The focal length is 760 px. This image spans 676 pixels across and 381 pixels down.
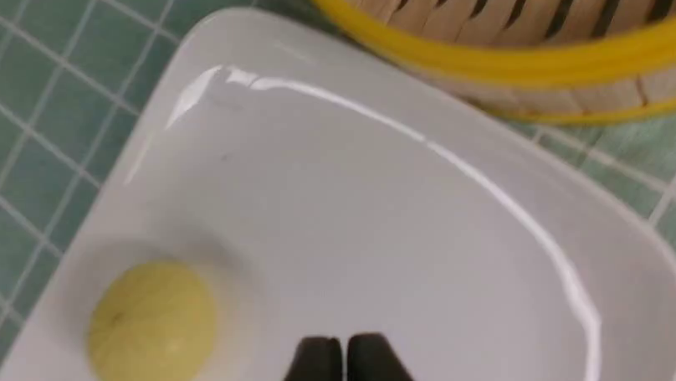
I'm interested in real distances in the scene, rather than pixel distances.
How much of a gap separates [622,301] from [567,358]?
28 mm

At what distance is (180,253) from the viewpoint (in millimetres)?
357

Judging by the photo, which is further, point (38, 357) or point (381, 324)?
point (38, 357)

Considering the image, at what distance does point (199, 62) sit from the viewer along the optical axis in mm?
345

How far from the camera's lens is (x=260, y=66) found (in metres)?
0.34

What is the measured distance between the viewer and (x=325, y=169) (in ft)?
1.07

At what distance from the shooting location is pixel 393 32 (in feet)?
0.82

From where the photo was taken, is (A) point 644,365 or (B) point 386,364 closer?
(B) point 386,364

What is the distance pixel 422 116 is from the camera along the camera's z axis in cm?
29.9

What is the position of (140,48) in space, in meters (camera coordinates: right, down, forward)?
(-0.109, -0.078, 0.415)

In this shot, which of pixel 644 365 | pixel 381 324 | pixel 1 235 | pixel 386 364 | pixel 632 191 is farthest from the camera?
pixel 1 235

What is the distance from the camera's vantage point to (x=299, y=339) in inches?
12.49

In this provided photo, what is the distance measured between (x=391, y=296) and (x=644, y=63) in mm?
133

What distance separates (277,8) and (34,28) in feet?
0.60

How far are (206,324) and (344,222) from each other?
0.238 feet

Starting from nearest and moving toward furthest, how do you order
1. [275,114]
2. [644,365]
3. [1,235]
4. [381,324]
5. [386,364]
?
[386,364], [644,365], [381,324], [275,114], [1,235]

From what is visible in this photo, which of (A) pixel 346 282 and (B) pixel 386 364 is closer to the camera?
(B) pixel 386 364

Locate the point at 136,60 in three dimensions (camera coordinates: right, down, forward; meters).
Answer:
(-0.110, -0.071, 0.414)

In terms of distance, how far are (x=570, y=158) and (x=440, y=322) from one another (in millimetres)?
77

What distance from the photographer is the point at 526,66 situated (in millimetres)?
226

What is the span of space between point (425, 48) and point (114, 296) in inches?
6.64

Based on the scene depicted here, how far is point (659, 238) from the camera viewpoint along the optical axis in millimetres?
253

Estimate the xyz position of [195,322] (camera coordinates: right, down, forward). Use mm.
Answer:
(-59, 55, 312)
